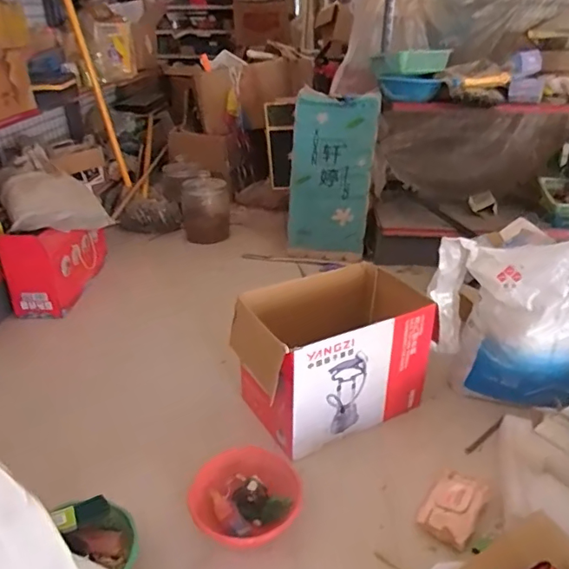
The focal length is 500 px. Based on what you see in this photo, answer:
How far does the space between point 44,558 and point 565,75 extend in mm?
2498

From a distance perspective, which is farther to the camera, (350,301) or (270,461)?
(350,301)

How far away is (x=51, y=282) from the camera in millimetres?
1887

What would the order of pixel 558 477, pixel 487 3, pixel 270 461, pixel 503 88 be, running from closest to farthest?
pixel 558 477, pixel 270 461, pixel 503 88, pixel 487 3

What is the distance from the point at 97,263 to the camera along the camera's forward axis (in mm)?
2187

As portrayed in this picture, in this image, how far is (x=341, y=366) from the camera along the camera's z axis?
116.5 cm

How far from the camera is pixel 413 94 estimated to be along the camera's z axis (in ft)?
6.606

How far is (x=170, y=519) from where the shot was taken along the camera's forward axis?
1.073m

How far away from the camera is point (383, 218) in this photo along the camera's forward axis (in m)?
2.208

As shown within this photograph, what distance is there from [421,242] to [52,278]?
1498mm

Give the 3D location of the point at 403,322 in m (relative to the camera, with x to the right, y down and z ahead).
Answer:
(0.289, 0.091, 1.218)

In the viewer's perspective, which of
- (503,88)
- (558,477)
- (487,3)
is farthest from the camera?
(487,3)

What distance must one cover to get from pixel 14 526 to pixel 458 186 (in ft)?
9.163

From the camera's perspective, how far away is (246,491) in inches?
42.85

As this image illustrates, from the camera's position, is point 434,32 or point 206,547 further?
point 434,32

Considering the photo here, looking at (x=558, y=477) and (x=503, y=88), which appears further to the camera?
(x=503, y=88)

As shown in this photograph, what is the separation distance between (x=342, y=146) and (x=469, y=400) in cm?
113.5

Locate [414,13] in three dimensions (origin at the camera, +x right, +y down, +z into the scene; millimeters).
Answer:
(598, -1249, 2320)

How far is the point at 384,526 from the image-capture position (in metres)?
1.062

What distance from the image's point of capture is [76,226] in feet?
6.409

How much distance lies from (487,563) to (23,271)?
1.703 metres

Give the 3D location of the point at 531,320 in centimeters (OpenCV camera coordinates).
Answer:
(60.8, 8.9, 124.1)

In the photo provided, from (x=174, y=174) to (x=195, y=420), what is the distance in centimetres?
159.5
